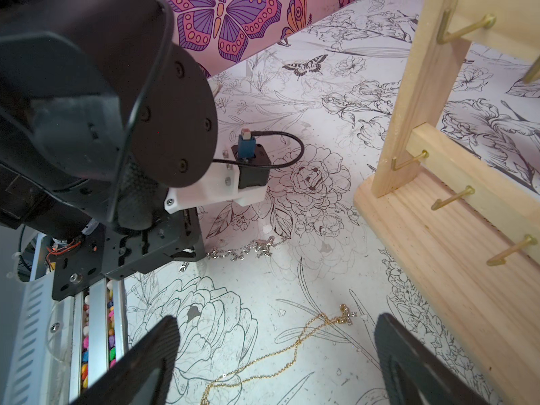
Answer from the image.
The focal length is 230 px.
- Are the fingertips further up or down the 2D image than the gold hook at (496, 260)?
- Down
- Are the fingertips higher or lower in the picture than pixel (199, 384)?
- Higher
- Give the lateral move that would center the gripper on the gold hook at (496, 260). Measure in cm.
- 14.7 cm right
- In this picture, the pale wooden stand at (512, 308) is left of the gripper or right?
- Right
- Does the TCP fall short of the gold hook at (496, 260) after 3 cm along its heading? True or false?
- True
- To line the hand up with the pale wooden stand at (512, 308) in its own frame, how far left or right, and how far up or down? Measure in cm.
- 18.2 cm right / 6.2 cm down
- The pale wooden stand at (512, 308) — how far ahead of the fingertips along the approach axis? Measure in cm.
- About 6.1 cm
